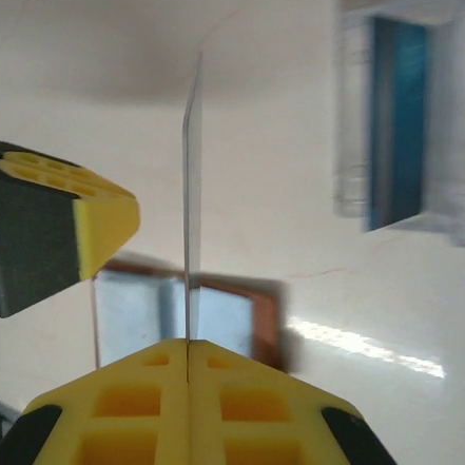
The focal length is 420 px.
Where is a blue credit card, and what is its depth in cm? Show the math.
Pixel: (401, 47)
Edge pixels: (397, 221), (401, 21)
Size in the image = sqrt((401 - 397)^2 + (221 - 21)^2) = 200 px
Physical size ≈ 8.7 cm
Distance from the camera = focal length * physical size / size in the image = 420 * 8.7 / 200 = 18.3 cm
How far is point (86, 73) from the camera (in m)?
0.312
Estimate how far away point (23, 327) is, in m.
0.409
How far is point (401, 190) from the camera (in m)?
0.193
